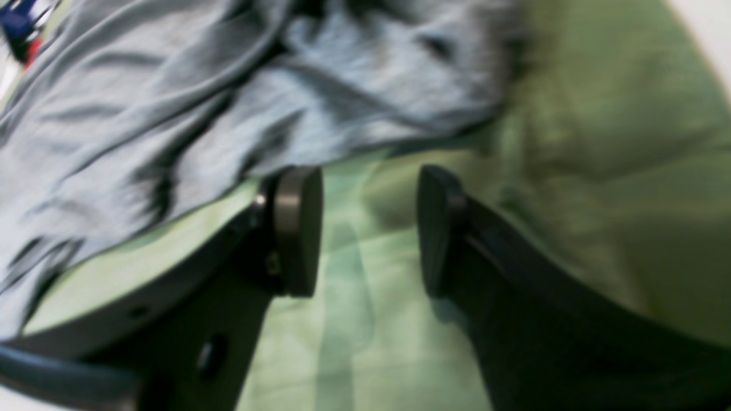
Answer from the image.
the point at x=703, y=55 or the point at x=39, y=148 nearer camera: The point at x=703, y=55
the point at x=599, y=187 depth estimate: 103 mm
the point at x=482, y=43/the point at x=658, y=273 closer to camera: The point at x=658, y=273
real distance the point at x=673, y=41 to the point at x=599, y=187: 52 mm
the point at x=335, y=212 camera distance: 147 mm
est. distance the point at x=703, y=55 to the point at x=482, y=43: 68 mm
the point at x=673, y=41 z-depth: 100 mm
